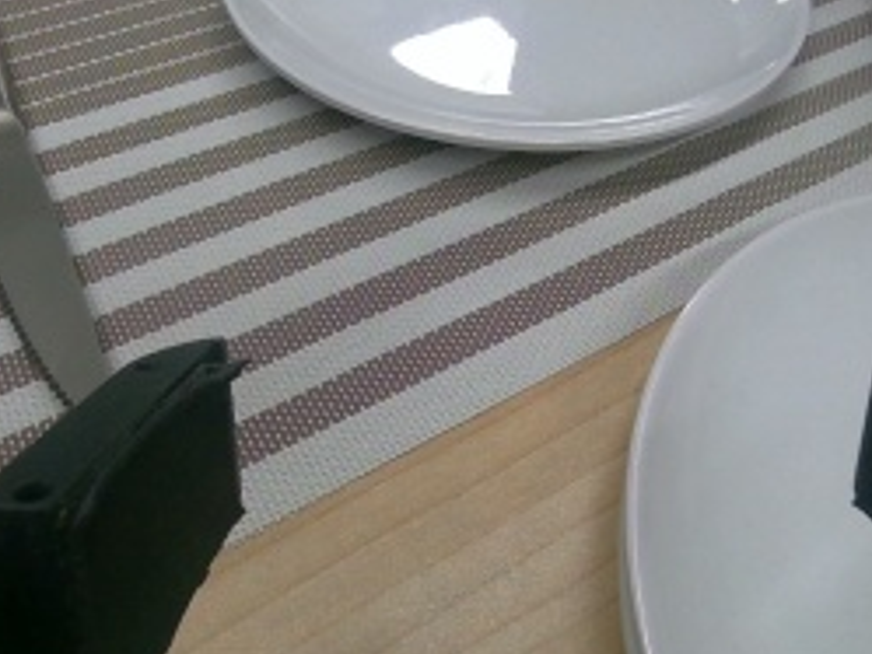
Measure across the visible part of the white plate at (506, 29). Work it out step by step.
Physical span ≈ 17.6 cm
Edges: (243, 31), (803, 31)
Apparent span = 803 - 243 = 560 px
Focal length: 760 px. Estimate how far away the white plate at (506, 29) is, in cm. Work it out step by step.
Distance = focal length × physical span / apparent span = 760 × 17.6 / 560 = 23.9 cm
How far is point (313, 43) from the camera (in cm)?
24.0
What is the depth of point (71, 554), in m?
0.06
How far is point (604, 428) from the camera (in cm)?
17.5
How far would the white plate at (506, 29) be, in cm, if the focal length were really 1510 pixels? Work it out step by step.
Distance = focal length × physical span / apparent span = 1510 × 17.6 / 560 = 47.5 cm
